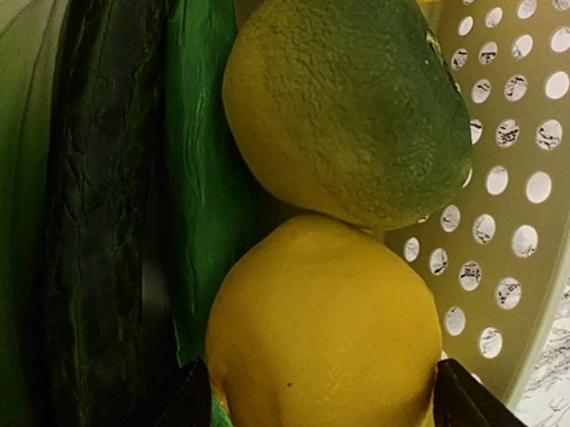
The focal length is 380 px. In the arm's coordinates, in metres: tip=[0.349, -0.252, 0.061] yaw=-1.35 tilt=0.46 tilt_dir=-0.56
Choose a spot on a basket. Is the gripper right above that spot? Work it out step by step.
Basket: pixel (524, 39)
Where the gripper would land: (321, 382)
Error right in the image: about 0.069 m
Error up in the image: about 0.096 m
Image right, in the arm's axes = (cos(yaw), sin(yaw)) = (cos(-1.35), sin(-1.35)) = (0.219, -0.976)
Image up, in the arm's axes = (-sin(yaw), cos(yaw)) = (0.976, 0.219)
Move = error right * image right + error up * image up = 0.069 * (0.219, -0.976) + 0.096 * (0.976, 0.219) = (0.109, -0.046) m
Goal = tip + move = (0.349, -0.252) + (0.109, -0.046) = (0.458, -0.298) m
Length of the move = sqrt(0.109^2 + (-0.046)^2) = 0.118 m
Lined up (within 0.02 m)? 0.118 >= 0.02, so no
